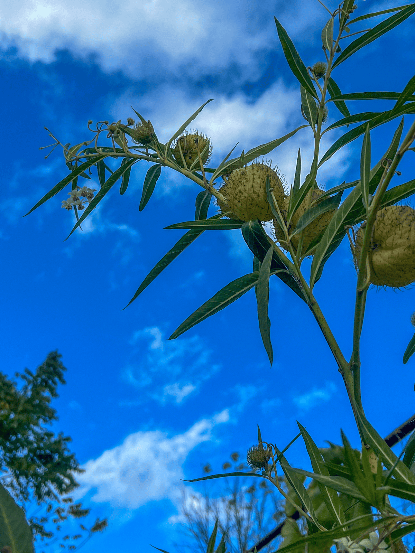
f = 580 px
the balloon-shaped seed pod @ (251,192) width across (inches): 2
